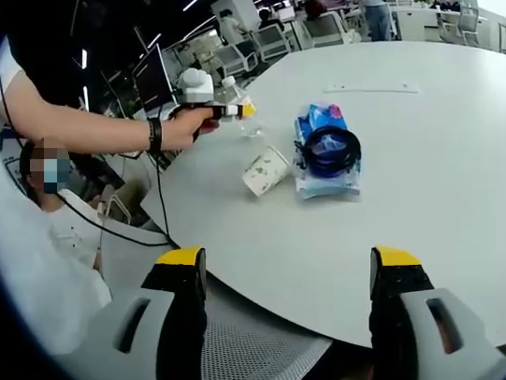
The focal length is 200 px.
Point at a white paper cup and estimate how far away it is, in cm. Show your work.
Location: (265, 170)
Edges: (249, 189), (282, 155)
Size in pixels = √((282 − 249)² + (189 − 155)²) = 47 px
Physical size ≈ 8.4 cm
Depth = focal length × physical size ÷ size in pixels = 200 × 8.4 ÷ 47 = 35.7 cm
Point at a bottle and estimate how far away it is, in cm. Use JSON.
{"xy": [238, 97], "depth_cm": 45.9}
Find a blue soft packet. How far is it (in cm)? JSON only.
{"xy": [325, 150], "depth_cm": 34.6}
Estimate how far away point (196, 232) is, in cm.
36.0
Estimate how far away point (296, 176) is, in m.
0.355
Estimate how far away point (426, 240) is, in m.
0.199
